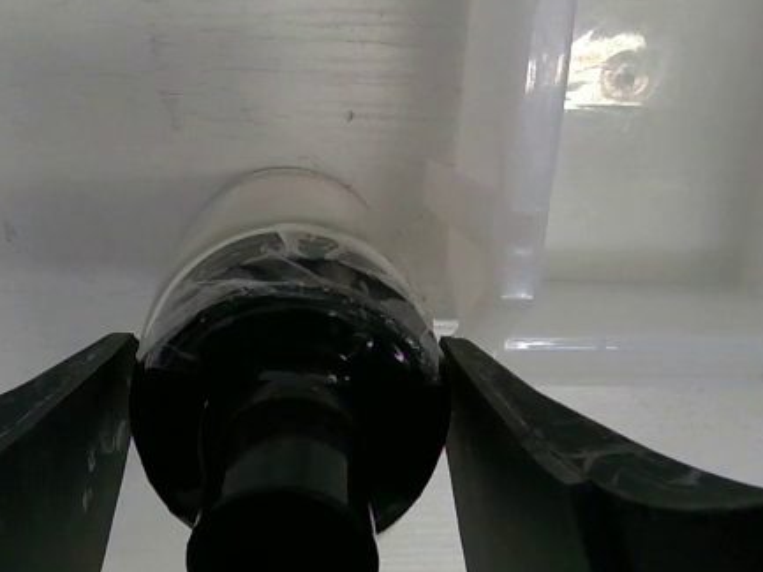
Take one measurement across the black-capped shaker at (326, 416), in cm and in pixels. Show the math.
Real size ≈ 5.2 cm
Edge pixels: (153, 485), (440, 372)
Size in pixels = √((440 − 153)² + (485 − 372)²) = 308 px
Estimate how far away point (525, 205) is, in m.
0.142
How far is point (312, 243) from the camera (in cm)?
12.8
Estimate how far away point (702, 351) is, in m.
0.190
